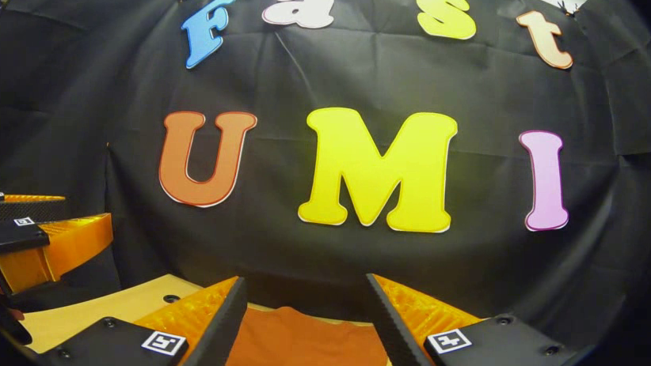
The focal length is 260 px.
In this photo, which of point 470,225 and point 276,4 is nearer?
point 470,225

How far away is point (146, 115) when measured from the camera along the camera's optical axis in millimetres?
650

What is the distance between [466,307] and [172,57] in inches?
51.48

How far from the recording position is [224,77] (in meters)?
0.633

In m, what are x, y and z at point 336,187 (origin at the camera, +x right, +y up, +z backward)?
(0.026, -0.012, -0.570)

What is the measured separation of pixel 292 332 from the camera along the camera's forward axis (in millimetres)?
552

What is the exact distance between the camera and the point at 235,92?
2.050 ft

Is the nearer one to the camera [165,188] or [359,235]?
[359,235]

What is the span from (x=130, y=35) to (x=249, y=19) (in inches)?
17.97

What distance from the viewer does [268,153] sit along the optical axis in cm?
60.1

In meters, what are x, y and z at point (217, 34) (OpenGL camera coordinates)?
(-0.352, 0.559, -0.653)

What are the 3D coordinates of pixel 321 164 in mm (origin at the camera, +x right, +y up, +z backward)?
(-8, 49, -577)

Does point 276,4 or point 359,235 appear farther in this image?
point 276,4

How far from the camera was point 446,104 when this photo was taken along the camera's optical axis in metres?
0.557

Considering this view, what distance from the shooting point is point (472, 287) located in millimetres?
544

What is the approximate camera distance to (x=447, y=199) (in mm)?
529

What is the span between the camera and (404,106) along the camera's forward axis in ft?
1.864

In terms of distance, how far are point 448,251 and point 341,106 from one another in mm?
470

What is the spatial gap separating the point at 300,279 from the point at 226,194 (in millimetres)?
309

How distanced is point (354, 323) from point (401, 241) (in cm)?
33.5

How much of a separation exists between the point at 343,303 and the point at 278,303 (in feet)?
0.625
